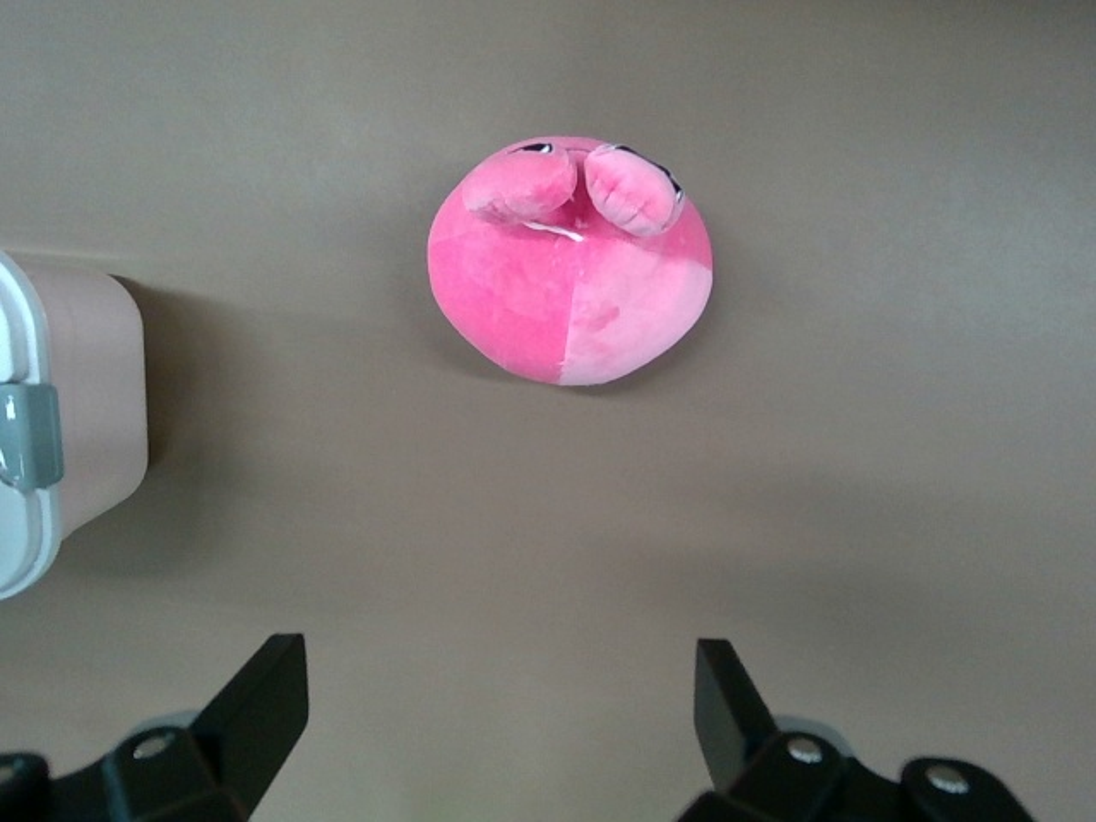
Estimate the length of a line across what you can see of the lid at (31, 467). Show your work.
Actual size ≈ 18.8 cm
Endpoints: (31, 285), (31, 583)
Size in the image = 583 − 285 = 298 px
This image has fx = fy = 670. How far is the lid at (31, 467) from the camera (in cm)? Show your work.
Depth = focal length × actual size ÷ size in the image = 670 × 18.8 ÷ 298 = 42.3 cm
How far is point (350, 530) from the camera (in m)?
0.562
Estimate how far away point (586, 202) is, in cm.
36.8
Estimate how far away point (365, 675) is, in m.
0.588
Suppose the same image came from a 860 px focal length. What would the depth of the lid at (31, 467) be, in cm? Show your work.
Depth = focal length × actual size ÷ size in the image = 860 × 18.8 ÷ 298 = 54.3 cm
